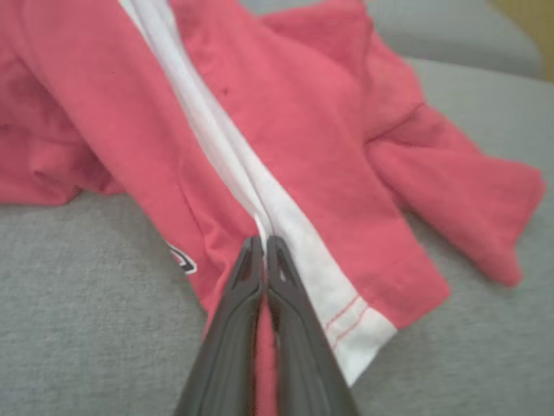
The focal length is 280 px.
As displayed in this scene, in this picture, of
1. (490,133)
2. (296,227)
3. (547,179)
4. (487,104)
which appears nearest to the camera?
(296,227)

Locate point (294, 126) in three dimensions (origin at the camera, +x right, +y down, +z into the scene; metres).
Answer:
(0.007, -0.033, 0.116)

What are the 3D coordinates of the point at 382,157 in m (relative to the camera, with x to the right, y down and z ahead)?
(0.050, -0.024, 0.139)

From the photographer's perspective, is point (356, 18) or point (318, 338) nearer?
point (318, 338)

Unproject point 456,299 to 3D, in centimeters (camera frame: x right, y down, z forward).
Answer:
(8.1, 4.1, 12.8)

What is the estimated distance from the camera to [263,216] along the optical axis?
104 millimetres

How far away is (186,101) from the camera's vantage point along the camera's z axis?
0.113 m

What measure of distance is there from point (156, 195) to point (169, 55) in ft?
0.190

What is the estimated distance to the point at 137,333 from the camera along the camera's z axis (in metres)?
0.099

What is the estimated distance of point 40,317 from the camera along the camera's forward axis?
3.76 inches

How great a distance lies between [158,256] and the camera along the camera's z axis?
0.116 metres

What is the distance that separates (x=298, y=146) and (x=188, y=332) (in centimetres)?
8.3

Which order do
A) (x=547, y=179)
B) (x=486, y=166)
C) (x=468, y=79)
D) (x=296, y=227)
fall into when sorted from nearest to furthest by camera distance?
(x=296, y=227), (x=486, y=166), (x=547, y=179), (x=468, y=79)

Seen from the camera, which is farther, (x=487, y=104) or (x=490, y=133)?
(x=487, y=104)

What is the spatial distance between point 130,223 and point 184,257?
36mm

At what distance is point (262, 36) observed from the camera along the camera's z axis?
12.4 cm

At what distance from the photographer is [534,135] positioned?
23.1 centimetres

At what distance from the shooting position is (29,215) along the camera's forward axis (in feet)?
0.382

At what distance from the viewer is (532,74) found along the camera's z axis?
0.576 m

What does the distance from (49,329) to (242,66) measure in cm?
12.6

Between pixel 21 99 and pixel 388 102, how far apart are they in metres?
0.169

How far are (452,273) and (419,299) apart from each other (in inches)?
1.69

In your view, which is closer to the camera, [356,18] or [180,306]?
[180,306]
